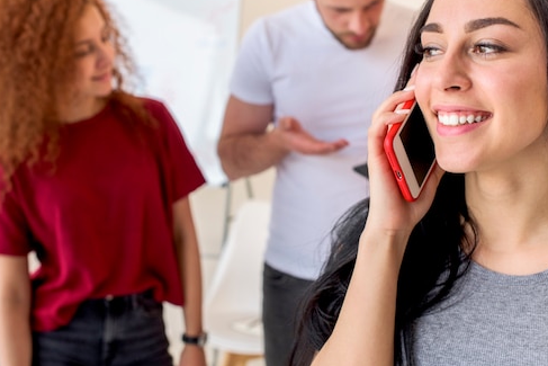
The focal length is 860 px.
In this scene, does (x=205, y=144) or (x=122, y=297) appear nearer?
(x=122, y=297)

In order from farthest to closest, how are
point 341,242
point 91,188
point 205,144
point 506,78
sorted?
point 205,144 → point 91,188 → point 341,242 → point 506,78

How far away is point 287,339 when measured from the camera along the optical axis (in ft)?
6.39

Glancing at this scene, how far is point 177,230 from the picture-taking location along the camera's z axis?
200cm

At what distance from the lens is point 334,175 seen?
1.95 metres

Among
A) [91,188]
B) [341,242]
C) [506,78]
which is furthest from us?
[91,188]

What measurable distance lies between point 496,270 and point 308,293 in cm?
27

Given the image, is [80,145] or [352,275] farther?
[80,145]

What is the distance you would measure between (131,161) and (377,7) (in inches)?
24.9

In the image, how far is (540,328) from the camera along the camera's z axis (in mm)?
1003

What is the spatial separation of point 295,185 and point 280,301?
269 mm

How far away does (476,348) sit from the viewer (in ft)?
3.36

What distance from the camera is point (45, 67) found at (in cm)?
185

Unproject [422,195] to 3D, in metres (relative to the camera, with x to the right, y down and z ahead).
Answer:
(0.20, 0.02, 1.14)

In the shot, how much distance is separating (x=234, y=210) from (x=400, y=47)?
191cm

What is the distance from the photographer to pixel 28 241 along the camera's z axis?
1865 mm

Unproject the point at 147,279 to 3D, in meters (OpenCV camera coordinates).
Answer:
(-0.27, 0.21, 1.88)

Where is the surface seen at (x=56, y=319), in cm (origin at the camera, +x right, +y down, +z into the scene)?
(-45, 28, 182)

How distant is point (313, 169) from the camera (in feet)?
6.47

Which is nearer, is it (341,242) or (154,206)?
(341,242)

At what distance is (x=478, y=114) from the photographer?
3.31ft

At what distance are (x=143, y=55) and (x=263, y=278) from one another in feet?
5.04
